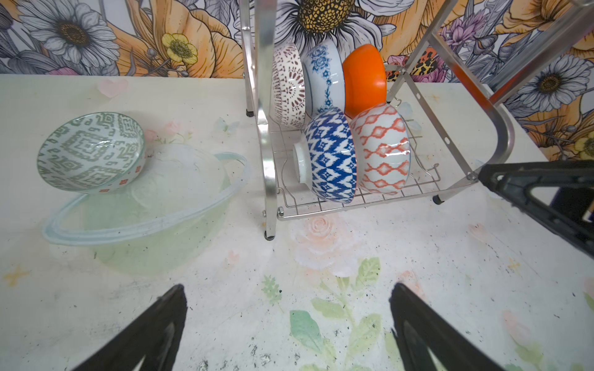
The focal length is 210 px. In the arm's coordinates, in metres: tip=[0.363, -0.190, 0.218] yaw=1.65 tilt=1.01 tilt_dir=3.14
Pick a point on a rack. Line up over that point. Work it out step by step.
Rack: at (267, 128)
Where the gripper would land: (265, 308)
Gap right in the image ≈ -0.013 m
Gap up in the image ≈ 0.138 m
Image right, in the arm's axes = (cos(yaw), sin(yaw)) = (cos(1.65), sin(1.65)) = (-0.079, 0.997)
Image up, in the arm's axes = (-sin(yaw), cos(yaw)) = (-0.997, -0.079)
Move = gap right × image right + gap up × image up = -0.013 × (-0.079, 0.997) + 0.138 × (-0.997, -0.079) = (-0.137, -0.024) m
New position = tip + move = (0.363, -0.190) + (-0.137, -0.024) = (0.226, -0.214) m
Length of the move = √((-0.137)² + (-0.024)²) = 0.139 m
Lined up before moving (within 0.02 m)? 0.139 ≥ 0.02, so no
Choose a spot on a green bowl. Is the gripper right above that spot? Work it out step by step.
Green bowl: at (90, 151)
Where the gripper would land: (265, 308)
Gap right in the image ≈ -0.271 m
Gap up in the image ≈ 0.190 m
Image right, in the arm's axes = (cos(yaw), sin(yaw)) = (cos(1.65), sin(1.65)) = (-0.079, 0.997)
Image up, in the arm's axes = (-sin(yaw), cos(yaw)) = (-0.997, -0.079)
Move = gap right × image right + gap up × image up = -0.271 × (-0.079, 0.997) + 0.190 × (-0.997, -0.079) = (-0.168, -0.285) m
New position = tip + move = (0.363, -0.190) + (-0.168, -0.285) = (0.195, -0.475) m
Length of the move = √((-0.168)² + (-0.285)²) = 0.331 m
Lined up (within 0.02 m)? 0.331 ≥ 0.02, so no
